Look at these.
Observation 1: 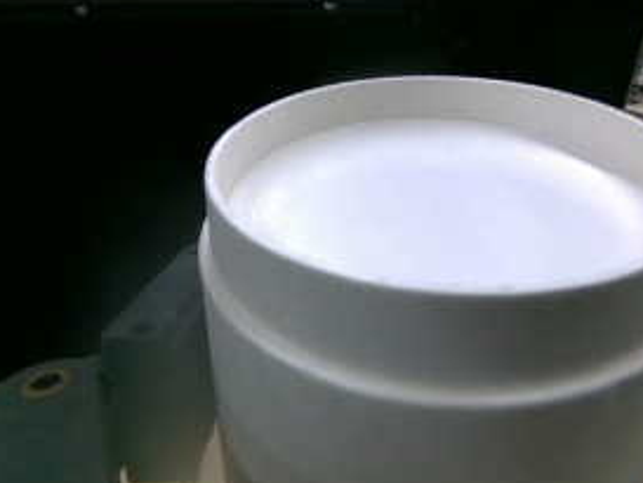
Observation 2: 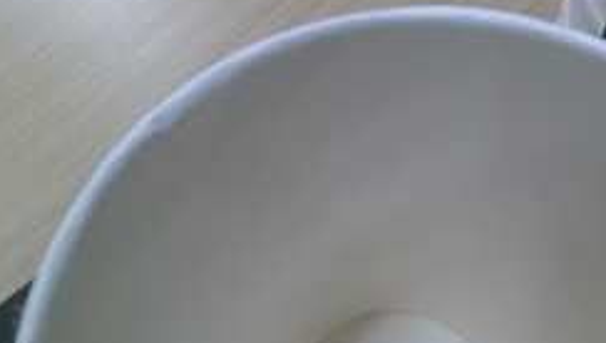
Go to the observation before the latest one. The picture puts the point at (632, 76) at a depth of 4 feet.
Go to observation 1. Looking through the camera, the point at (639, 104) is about 5 feet away.
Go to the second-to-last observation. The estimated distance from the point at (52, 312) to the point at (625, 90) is 5 feet.
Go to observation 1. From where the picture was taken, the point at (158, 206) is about 4 feet away.
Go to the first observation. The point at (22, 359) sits 4 feet from the camera.
